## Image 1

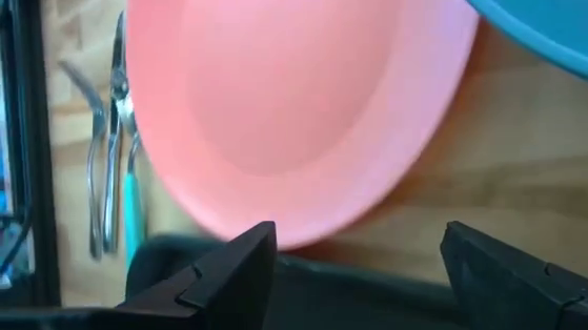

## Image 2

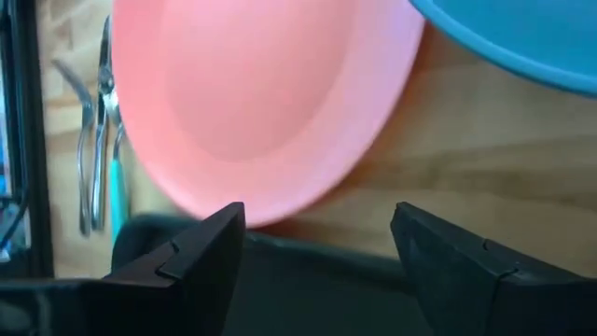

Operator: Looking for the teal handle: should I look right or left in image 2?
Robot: Left
